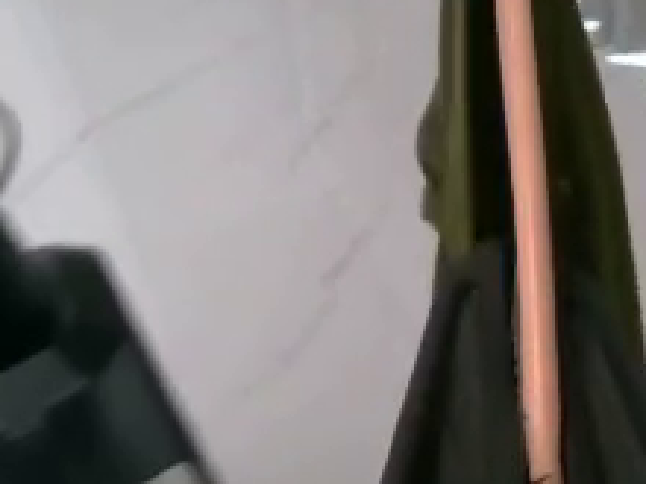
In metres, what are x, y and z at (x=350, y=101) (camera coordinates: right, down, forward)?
(0.070, -0.309, 2.112)

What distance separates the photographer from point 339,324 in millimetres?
1599

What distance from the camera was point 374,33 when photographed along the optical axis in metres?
2.33

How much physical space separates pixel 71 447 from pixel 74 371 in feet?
0.17

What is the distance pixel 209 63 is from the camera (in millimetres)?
2309

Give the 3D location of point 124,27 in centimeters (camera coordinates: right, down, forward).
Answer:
(-48.8, -54.1, 250.9)

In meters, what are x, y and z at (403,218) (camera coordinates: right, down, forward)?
(0.158, -0.045, 1.787)

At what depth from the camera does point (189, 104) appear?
2.18 m

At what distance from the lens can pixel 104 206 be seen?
1.92m

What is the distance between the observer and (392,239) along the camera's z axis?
1.75m

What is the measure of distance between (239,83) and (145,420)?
176.1 centimetres

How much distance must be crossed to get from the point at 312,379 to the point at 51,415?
38.98 inches

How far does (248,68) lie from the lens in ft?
7.46

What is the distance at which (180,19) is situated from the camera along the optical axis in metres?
2.50

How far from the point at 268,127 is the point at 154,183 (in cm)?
27.6

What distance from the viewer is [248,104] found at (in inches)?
84.62

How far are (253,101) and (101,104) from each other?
1.145ft
